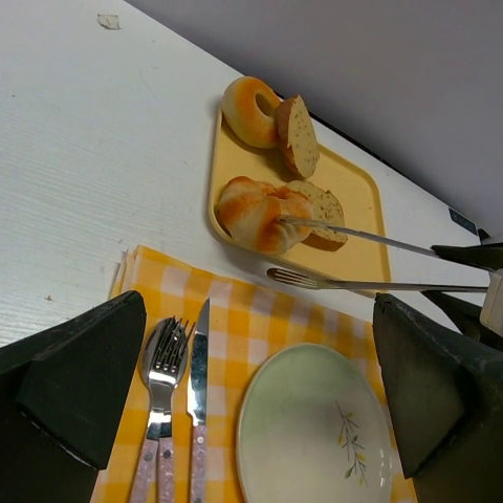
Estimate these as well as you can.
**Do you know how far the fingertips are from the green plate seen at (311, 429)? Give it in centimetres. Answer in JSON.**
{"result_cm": 32}

